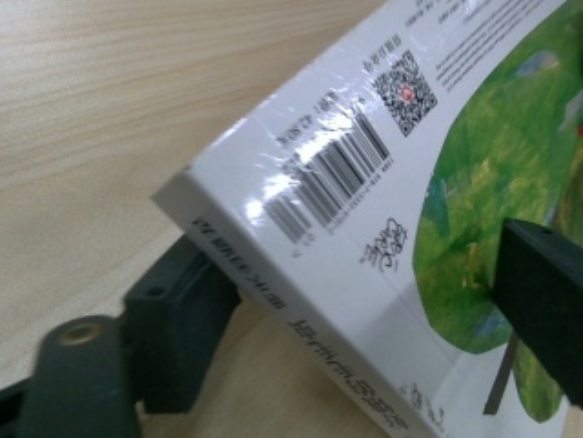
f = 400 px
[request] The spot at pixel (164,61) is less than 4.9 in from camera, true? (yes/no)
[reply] No
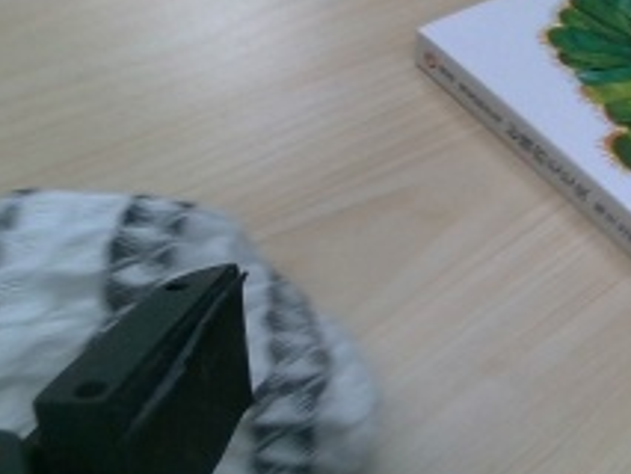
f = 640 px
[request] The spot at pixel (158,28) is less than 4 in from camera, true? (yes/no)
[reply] No
